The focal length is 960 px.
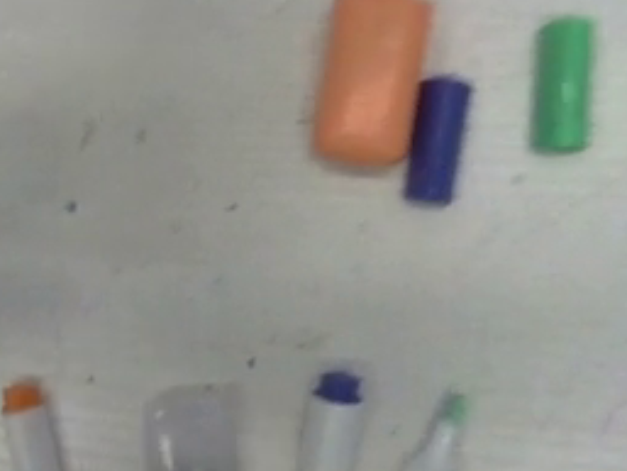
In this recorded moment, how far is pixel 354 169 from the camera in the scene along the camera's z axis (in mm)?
258

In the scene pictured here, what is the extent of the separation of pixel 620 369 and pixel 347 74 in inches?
3.99

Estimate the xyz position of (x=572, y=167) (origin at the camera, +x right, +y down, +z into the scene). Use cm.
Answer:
(6.3, -1.6, 25.5)

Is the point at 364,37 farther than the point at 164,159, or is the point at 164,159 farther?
the point at 164,159

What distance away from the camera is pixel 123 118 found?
0.861 ft

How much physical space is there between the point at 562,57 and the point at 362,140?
51 millimetres

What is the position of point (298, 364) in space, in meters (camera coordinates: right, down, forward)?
(-0.004, 0.035, 0.260)

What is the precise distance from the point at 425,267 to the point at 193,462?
7.9 centimetres

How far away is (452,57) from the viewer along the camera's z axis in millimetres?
257

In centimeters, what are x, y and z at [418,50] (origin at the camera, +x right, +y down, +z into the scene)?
(2.4, -4.3, 24.2)

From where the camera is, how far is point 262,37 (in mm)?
260

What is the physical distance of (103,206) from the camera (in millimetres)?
263

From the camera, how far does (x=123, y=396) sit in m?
0.263

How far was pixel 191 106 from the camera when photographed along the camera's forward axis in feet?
0.857

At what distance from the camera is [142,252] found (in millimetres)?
262

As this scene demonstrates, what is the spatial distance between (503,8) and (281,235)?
0.078 meters

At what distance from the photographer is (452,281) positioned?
0.257m

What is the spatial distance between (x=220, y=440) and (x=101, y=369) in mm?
40

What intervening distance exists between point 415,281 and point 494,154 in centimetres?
3.7

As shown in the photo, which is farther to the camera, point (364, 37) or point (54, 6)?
point (54, 6)
